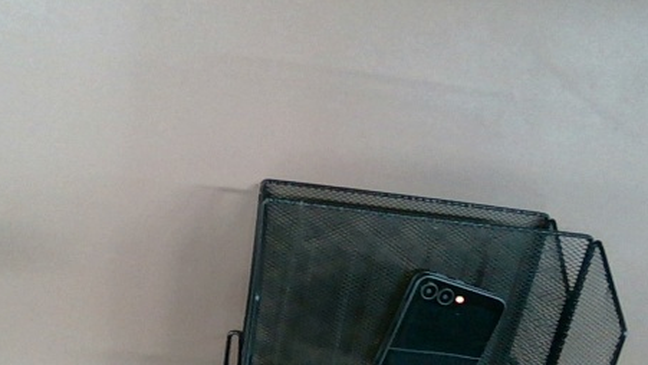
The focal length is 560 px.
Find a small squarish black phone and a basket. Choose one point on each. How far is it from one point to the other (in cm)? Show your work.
Small squarish black phone: pixel (437, 335), depth ~ 41.2 cm
Basket: pixel (355, 266), depth ~ 46.9 cm
Difference across the image ~ 7.0 cm
Depth difference = 46.9 - 41.2 = 5.7 cm
Distance = sqrt(difference across the image**2 + depth difference**2) = sqrt(7.0**2 + 5.7**2) = 9.0 cm
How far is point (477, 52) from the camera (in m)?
0.420
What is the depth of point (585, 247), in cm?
40.3
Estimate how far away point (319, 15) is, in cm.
40.9
